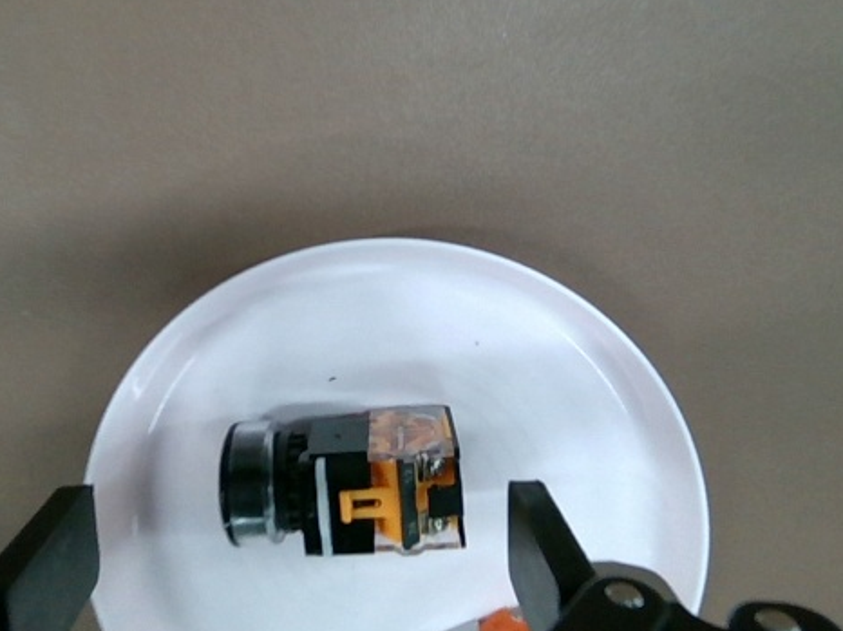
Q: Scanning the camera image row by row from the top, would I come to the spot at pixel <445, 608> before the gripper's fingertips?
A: nope
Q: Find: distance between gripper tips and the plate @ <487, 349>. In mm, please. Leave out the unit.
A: 77
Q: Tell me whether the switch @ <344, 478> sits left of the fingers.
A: nope
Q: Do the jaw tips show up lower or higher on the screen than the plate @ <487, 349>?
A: lower
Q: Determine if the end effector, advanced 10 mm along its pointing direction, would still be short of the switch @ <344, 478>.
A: yep
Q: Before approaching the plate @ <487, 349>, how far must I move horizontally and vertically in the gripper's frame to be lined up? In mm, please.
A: right 54 / up 21
